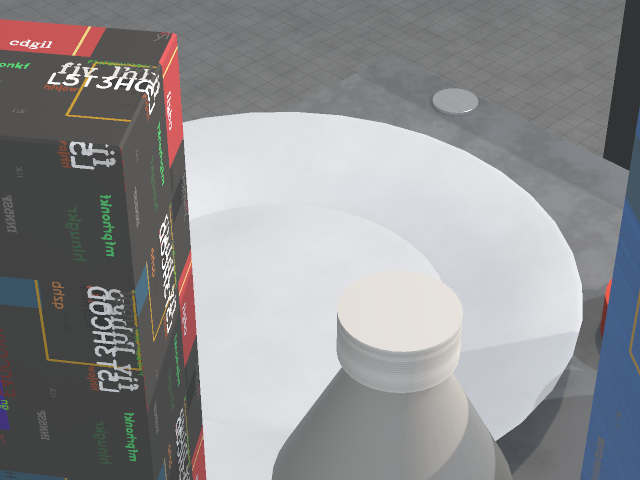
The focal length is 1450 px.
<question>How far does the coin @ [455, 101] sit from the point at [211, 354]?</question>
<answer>Approximately 0.238m.</answer>
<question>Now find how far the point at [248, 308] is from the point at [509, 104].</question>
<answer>Close to 1.745m.</answer>
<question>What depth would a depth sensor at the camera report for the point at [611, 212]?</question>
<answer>It's about 0.703m away.</answer>
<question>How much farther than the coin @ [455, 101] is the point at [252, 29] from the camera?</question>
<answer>Something like 1.747m.</answer>
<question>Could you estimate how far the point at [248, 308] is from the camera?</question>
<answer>Estimated at 0.639m.</answer>
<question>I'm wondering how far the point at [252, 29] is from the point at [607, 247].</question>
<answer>1.900m or so.</answer>
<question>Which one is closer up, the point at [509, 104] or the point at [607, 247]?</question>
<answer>The point at [607, 247] is nearer the lens.</answer>
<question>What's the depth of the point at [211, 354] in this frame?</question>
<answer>Depth: 0.615m.</answer>
